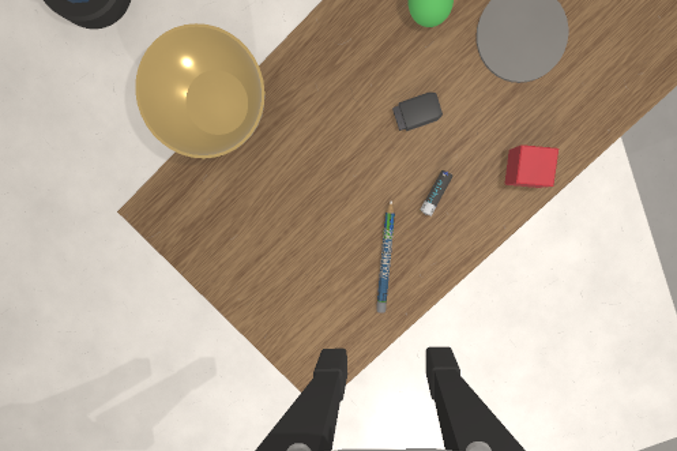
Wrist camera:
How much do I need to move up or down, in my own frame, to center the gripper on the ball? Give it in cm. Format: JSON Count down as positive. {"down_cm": -23.1}
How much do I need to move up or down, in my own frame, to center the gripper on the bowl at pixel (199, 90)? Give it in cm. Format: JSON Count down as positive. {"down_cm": -16.6}
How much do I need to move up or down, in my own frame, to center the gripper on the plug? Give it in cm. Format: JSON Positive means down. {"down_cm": -14.2}
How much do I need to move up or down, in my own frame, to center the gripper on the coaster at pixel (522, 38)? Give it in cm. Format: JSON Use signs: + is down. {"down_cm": -21.8}
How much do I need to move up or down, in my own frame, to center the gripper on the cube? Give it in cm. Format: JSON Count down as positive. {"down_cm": -8.3}
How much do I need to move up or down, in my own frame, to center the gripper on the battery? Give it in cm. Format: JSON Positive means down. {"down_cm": -5.7}
